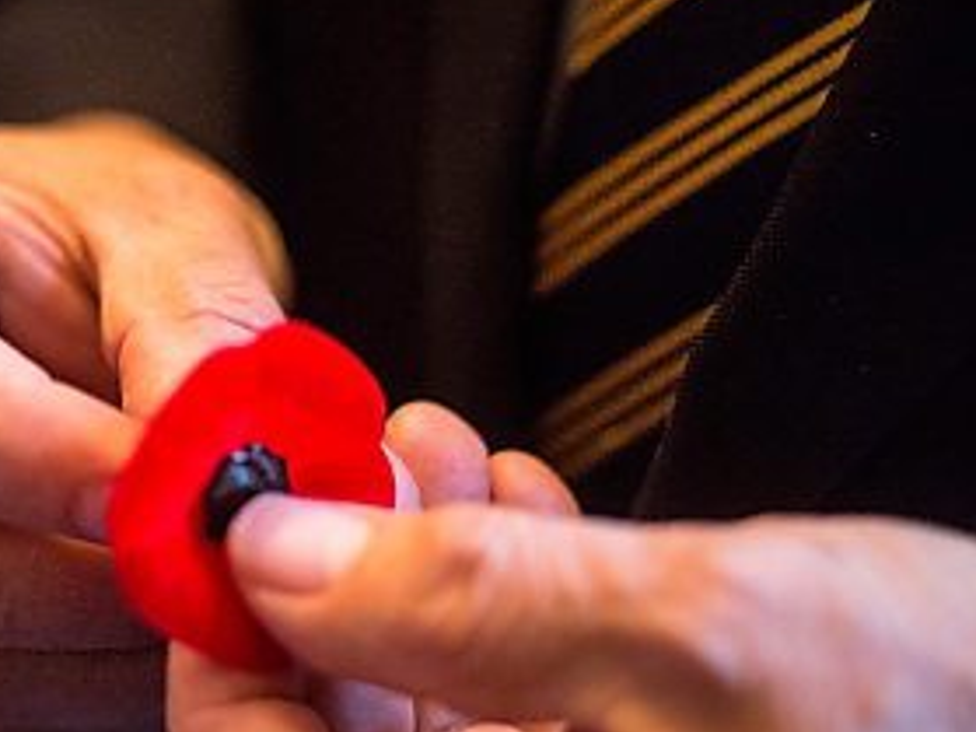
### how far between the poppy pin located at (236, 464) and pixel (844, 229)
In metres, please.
approximately 0.086 m

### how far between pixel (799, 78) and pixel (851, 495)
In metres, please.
approximately 0.059 m

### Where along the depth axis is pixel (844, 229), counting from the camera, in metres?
approximately 0.373 m

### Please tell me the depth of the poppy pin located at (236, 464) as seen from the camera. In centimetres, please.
approximately 34.8 cm

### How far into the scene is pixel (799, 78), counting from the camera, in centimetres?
approximately 40.2 cm

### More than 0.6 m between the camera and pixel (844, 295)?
nope

